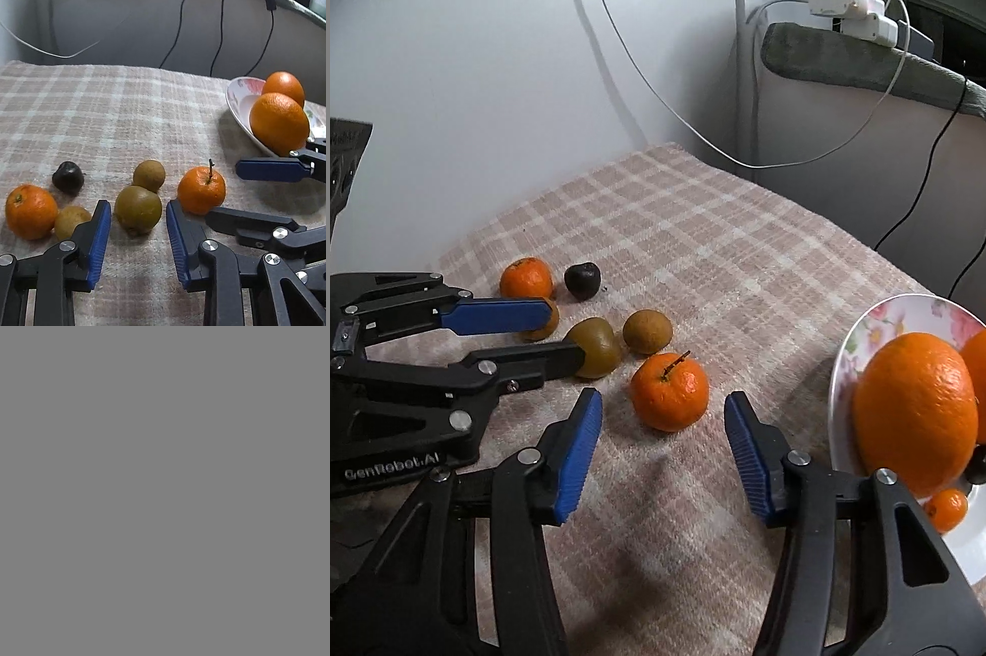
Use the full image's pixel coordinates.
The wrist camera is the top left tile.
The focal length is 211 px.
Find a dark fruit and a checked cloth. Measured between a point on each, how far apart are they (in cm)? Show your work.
Dark fruit: at (68, 179), depth ≈ 15.2 cm
Checked cloth: at (81, 116), depth ≈ 22.1 cm
Gap across the image ≈ 5.9 cm
Depth gap = 22.1 - 15.2 = 6.9 cm
Distance = sqrt(gap across the image^2 + depth gap^2) = sqrt(5.9^2 + 6.9^2) = 9.1 cm
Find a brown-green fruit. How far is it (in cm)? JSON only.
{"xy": [138, 211], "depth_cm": 13.4}
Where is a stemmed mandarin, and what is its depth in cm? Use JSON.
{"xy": [201, 190], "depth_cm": 14.1}
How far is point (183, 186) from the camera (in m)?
0.150
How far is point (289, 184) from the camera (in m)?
0.186
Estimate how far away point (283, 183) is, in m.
0.187
